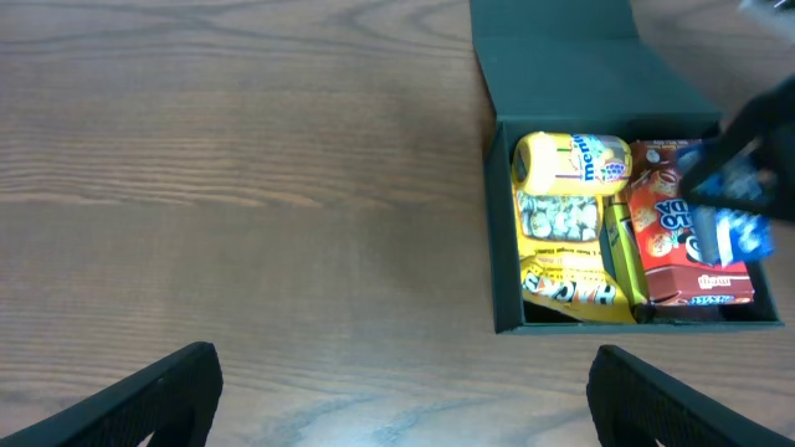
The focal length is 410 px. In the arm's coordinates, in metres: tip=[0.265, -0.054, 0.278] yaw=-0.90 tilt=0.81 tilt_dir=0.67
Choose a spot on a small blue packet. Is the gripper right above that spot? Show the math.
Small blue packet: at (733, 231)
Where the gripper would land: (400, 370)
Offset right in the picture: about 0.220 m
Offset up in the picture: about 0.087 m
Picture right, in the arm's axes = (cos(yaw), sin(yaw)) = (cos(-0.90), sin(-0.90)) = (0.622, -0.783)
Picture up, in the arm's axes = (-sin(yaw), cos(yaw)) = (0.783, 0.622)
Move = offset right * picture right + offset up * picture up = 0.220 * (0.622, -0.783) + 0.087 * (0.783, 0.622) = (0.205, -0.118) m
Goal = tip + move = (0.265, -0.054) + (0.205, -0.118) = (0.470, -0.172) m
Distance to move = sqrt(0.205^2 + (-0.118)^2) = 0.237 m
Lined up (within 0.02 m)? 0.237 >= 0.02, so no
